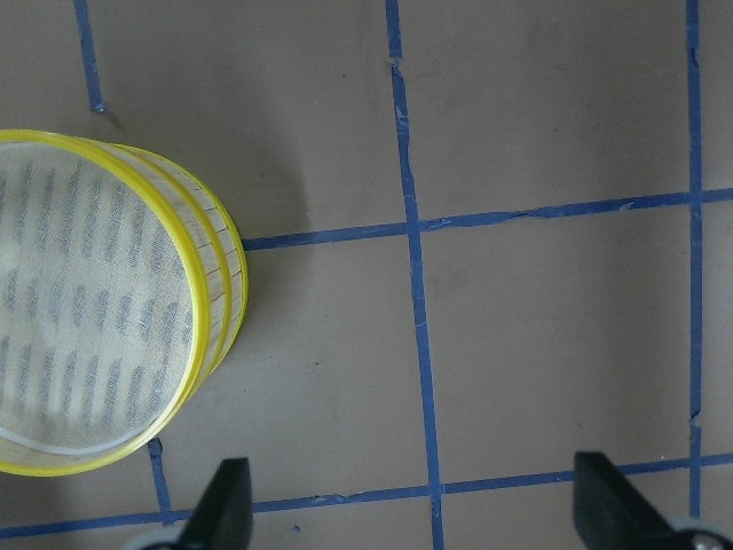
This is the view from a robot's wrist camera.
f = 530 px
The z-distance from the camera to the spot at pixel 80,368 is 374 mm.
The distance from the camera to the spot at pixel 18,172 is 357 mm.
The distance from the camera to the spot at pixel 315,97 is 424 mm.
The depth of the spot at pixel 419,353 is 460 mm.
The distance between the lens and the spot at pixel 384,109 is 425 mm.
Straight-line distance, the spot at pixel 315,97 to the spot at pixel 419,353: 229 mm.
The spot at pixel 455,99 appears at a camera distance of 424 mm.
